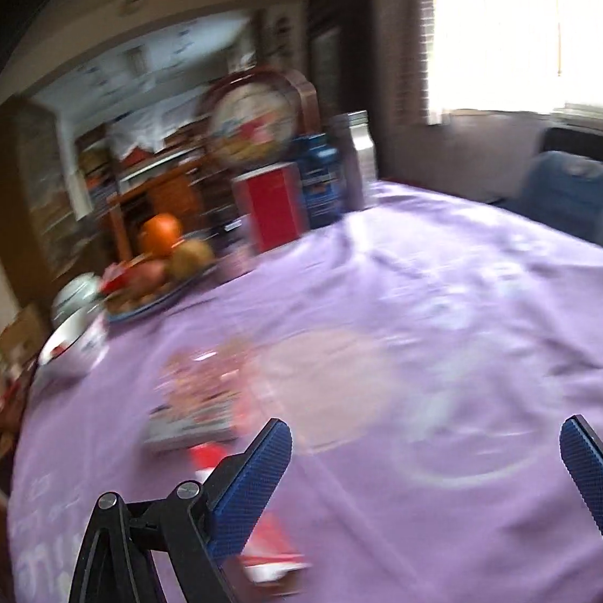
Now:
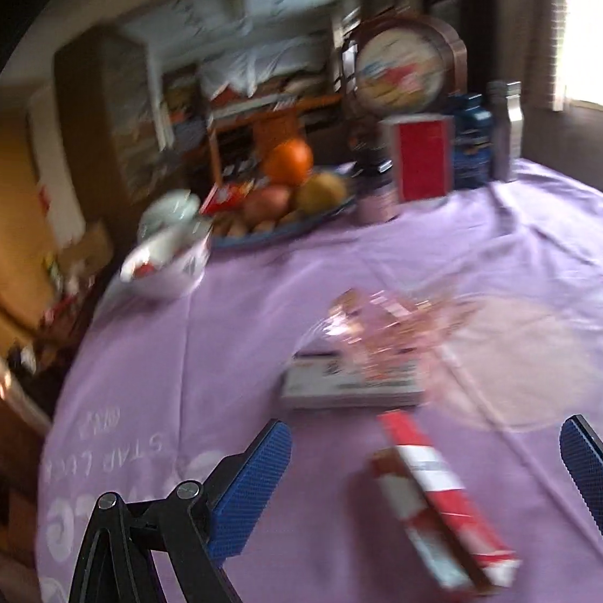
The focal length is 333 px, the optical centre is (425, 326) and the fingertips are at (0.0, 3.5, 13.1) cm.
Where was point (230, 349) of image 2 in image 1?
[121, 412]
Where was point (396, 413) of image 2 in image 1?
[203, 446]
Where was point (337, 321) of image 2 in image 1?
[170, 379]
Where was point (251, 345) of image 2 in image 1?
[133, 407]
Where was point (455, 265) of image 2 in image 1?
[285, 307]
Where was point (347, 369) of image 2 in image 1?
[184, 415]
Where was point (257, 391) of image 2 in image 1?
[135, 442]
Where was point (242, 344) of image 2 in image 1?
[128, 406]
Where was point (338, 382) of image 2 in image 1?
[179, 426]
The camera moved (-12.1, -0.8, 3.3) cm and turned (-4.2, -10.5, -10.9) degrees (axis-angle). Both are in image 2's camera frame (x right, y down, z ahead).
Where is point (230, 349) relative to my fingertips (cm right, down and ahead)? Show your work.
In image 1: (121, 412)
Lens distortion: too large to triangulate
Estimated depth: about 28.2 cm
Right of the camera: about -18.9 cm
Down from the camera: about 2.2 cm
Offset = (right, down, depth) - fingertips = (-18.9, 2.2, 28.2) - (0.0, 3.5, 13.1) = (-18.9, -1.3, 15.1) cm
Would closing now pinch that exact spot? no
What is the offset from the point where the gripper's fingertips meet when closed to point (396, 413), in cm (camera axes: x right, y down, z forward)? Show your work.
In image 1: (203, 446)
Lens distortion: too large to triangulate
Estimated depth: about 19.6 cm
Right of the camera: about -1.8 cm
Down from the camera: about 5.3 cm
Offset = (right, down, depth) - fingertips = (-1.8, 5.3, 19.6) - (0.0, 3.5, 13.1) = (-1.8, 1.8, 6.5) cm
Would closing now pinch that exact spot? no
